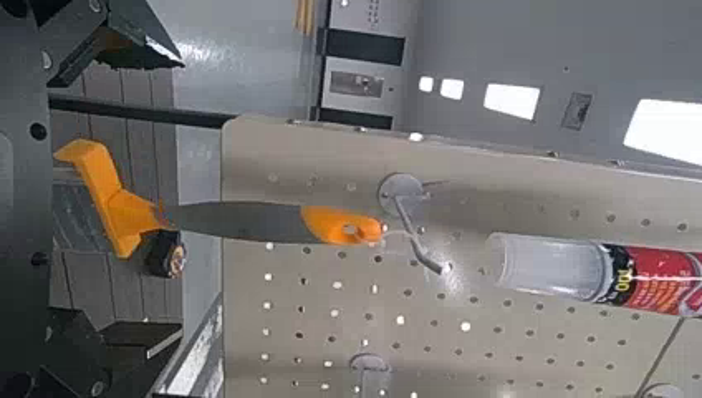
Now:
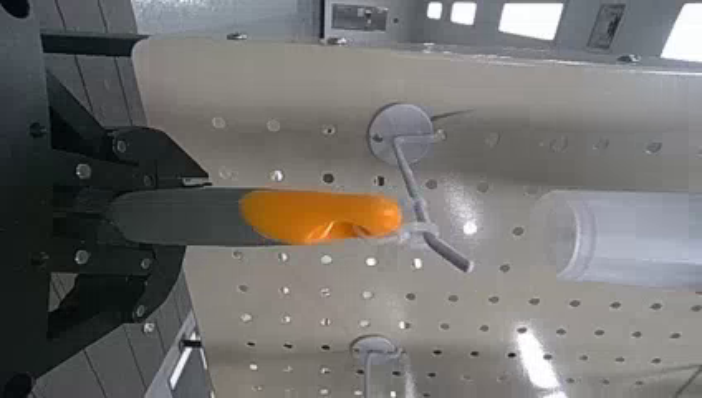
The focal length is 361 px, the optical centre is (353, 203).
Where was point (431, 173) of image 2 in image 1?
[421, 222]
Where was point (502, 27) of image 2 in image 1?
[486, 104]
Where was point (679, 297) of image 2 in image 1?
[607, 332]
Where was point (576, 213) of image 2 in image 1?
[505, 245]
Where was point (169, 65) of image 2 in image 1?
[247, 137]
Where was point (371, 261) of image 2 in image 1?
[373, 288]
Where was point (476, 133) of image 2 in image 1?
[452, 196]
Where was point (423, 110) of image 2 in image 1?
[416, 178]
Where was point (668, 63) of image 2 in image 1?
[578, 159]
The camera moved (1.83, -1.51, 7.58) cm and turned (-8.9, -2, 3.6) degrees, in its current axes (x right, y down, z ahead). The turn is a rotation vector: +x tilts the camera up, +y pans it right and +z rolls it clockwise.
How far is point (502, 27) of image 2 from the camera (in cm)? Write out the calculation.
Match in image 1: (486, 104)
Lens distortion: small
Corrected for the turn = (486, 104) rotated by (8.9, 2, -3.6) degrees = (500, 29)
Shift in x = 500 - 502 = -2 px, too small to triangulate
Depth by eye ≈ 256.2 cm
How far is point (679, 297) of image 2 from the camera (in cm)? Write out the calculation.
Match in image 1: (607, 332)
Lens distortion: small
Corrected for the turn = (607, 332) rotated by (8.9, 2, -3.6) degrees = (622, 258)
Shift in x = 622 - 679 = -57 px
Pixels from centre = 622 - 353 = 269 px
Depth = (focal length * move right - pixels from centre * move ahead) / shift = (361 * 1.83 - 269 * 7.58) / (-57) = (660.63 - 2039.02) / (-57) = -1378.39 / (-57) = 24.2 cm
